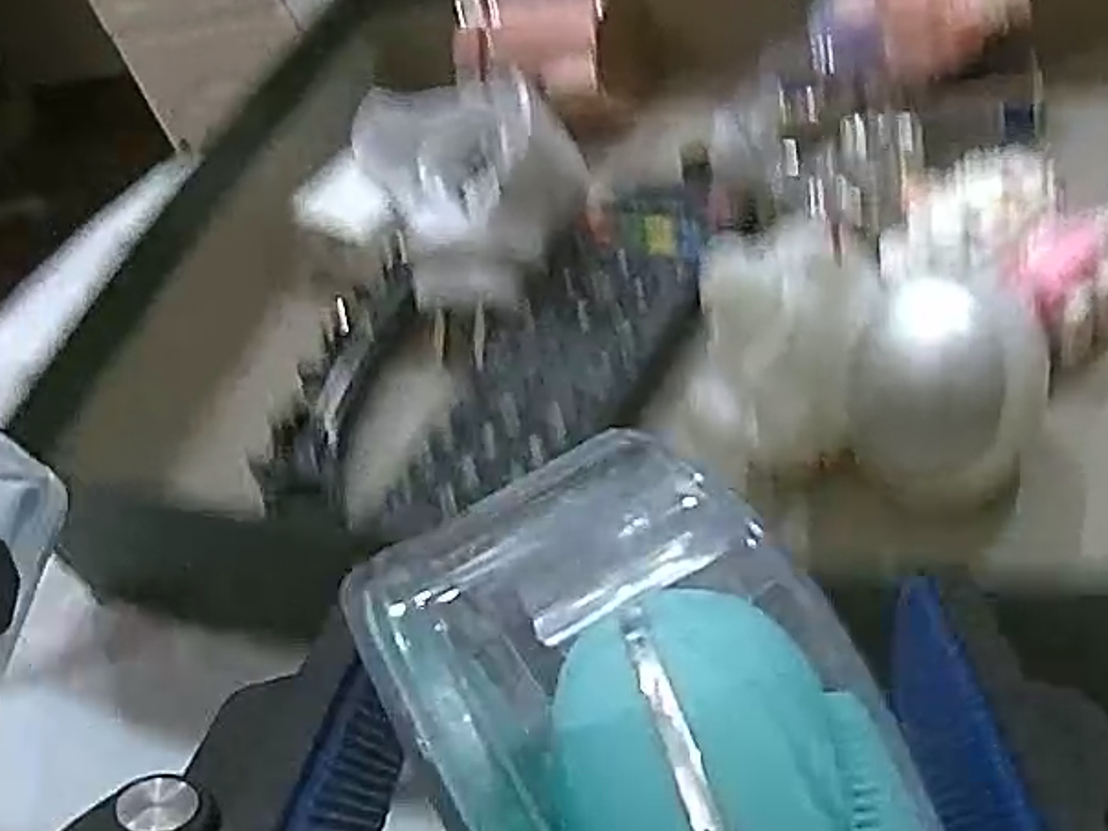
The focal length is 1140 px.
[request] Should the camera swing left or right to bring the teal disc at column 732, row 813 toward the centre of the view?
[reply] Right.
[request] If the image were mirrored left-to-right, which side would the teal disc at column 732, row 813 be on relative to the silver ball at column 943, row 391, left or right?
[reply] Right.
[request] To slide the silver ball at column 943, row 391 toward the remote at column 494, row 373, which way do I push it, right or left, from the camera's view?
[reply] Left.
